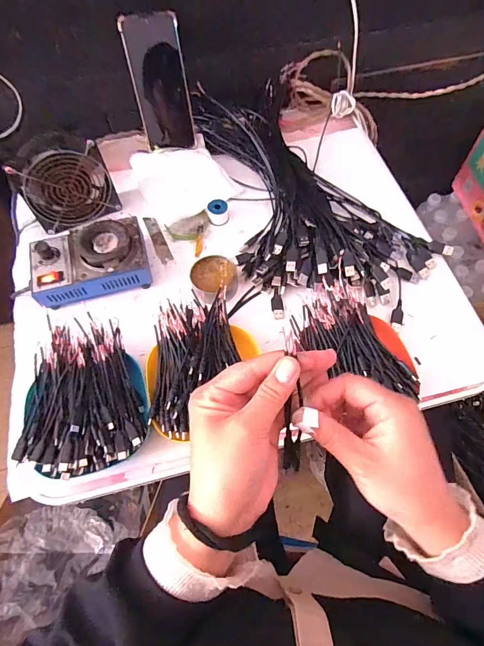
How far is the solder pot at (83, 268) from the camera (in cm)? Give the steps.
Edge pixels: (30, 280), (146, 252)
Actual span across the view ≈ 16.4 cm
Apparent span = √((146 − 30)² + (280 − 252)²) = 119 px
Focal length ≈ 370 px
Distance = focal length × actual span ÷ apparent span = 370 × 16.4 ÷ 119 = 51.0 cm
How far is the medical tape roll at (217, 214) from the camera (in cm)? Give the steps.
Edge pixels: (217, 199), (217, 226)
Actual span across the view ≈ 4.1 cm
Apparent span = 226 − 199 = 27 px
Distance = focal length × actual span ÷ apparent span = 370 × 4.1 ÷ 27 = 56.2 cm
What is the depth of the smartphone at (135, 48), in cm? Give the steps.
Edge pixels: (122, 14), (155, 146)
Actual span across the view ≈ 20.4 cm
Apparent span = √((155 − 122)² + (146 − 14)²) = 136 px
Distance = focal length × actual span ÷ apparent span = 370 × 20.4 ÷ 136 = 55.5 cm
